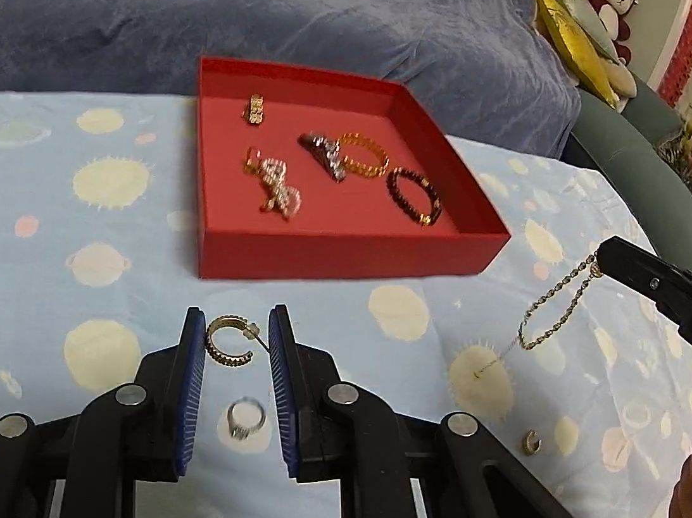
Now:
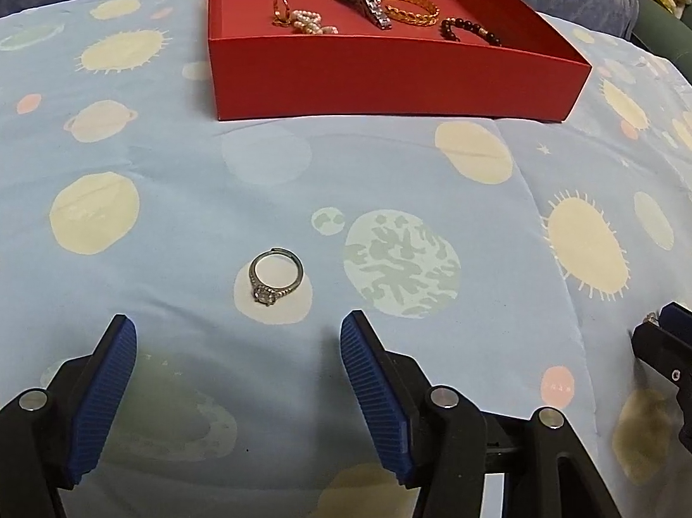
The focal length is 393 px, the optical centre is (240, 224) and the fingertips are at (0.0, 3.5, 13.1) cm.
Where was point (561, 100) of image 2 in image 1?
[480, 261]
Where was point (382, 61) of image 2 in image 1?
[334, 248]
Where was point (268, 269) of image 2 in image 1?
[241, 413]
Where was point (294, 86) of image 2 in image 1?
[264, 263]
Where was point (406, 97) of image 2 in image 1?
[350, 270]
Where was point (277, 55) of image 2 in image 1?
[256, 245]
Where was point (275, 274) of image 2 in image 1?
[246, 417]
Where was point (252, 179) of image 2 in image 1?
[229, 339]
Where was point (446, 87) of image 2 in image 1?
[383, 263]
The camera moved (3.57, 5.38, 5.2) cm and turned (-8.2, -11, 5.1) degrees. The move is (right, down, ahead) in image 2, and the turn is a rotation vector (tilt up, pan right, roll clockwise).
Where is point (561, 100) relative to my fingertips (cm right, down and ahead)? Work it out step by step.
In image 1: (480, 261)
Lens distortion: too large to triangulate
Depth by eye ~ 18.1 cm
Right of the camera ~ 20.7 cm
Down from the camera ~ -8.0 cm
Offset = (right, down, depth) - fingertips = (20.7, -8.0, 18.1) - (0.0, 3.5, 13.1) = (20.7, -11.5, 5.0) cm
Between the fingers? no
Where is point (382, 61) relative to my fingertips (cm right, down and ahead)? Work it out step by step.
In image 1: (334, 248)
Lens distortion: too large to triangulate
Depth by eye ~ 17.0 cm
Right of the camera ~ 6.9 cm
Down from the camera ~ -7.9 cm
Offset = (right, down, depth) - fingertips = (6.9, -7.9, 17.0) - (0.0, 3.5, 13.1) = (6.9, -11.4, 3.9) cm
Between the fingers? no
